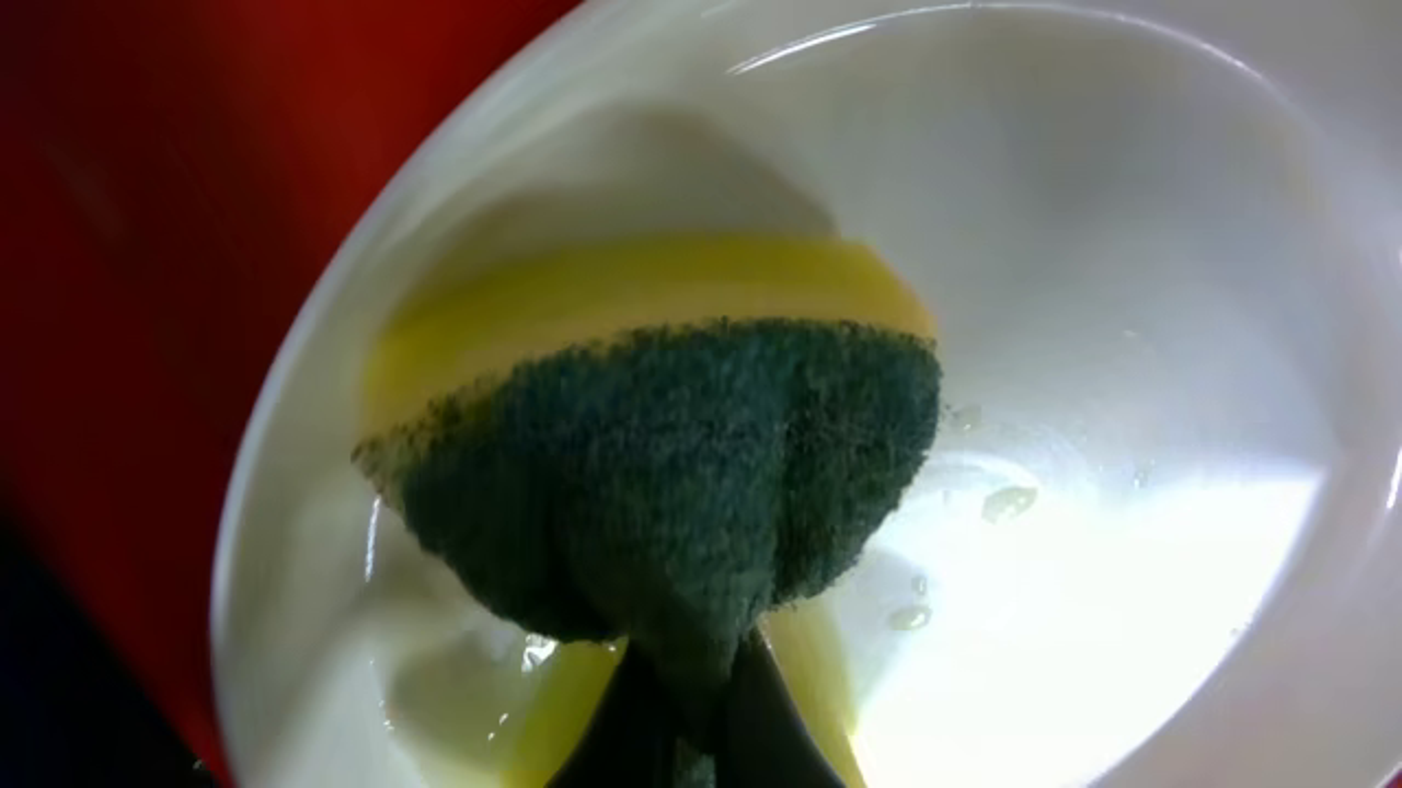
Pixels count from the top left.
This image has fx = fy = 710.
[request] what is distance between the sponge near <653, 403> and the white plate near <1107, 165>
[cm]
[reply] Approx. 6.8 centimeters
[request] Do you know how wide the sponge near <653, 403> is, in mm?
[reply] Approx. 53 millimeters
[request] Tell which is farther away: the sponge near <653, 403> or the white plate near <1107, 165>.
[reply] The white plate
